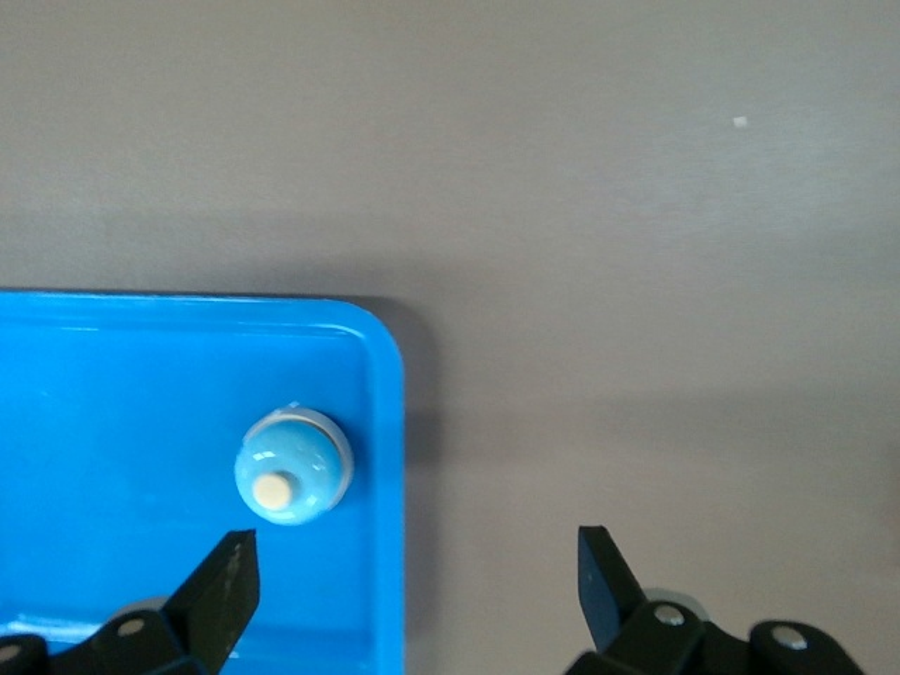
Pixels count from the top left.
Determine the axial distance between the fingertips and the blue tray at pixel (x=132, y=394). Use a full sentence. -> The gripper's remaining advance to be level with the blue tray at pixel (x=132, y=394) is 165 millimetres.
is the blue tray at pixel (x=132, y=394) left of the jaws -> yes
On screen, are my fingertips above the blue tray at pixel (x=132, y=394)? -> No.
